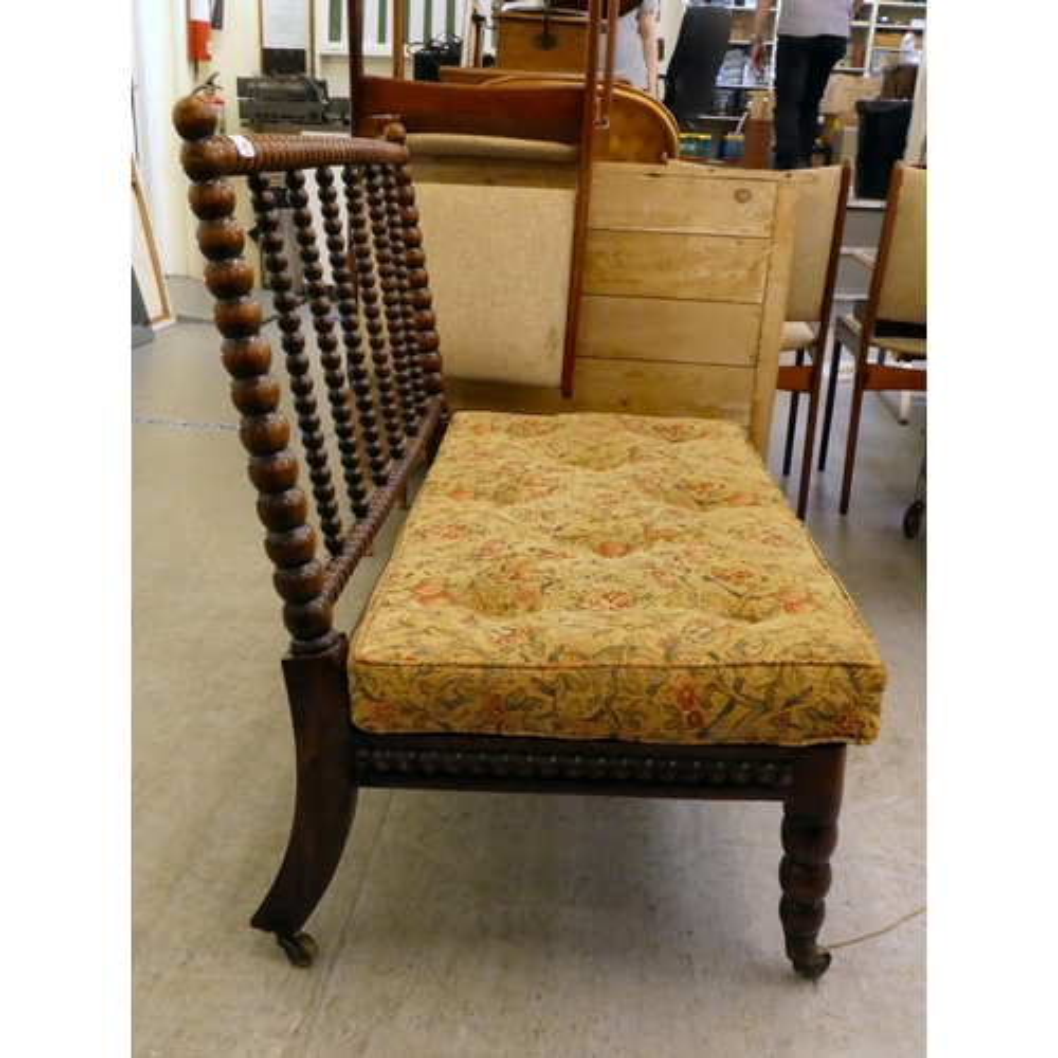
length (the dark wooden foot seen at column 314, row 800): 0.32 m
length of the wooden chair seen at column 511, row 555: 1.10 m
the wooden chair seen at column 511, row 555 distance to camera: 1.75 m
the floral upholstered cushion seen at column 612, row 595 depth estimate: 1.67 m
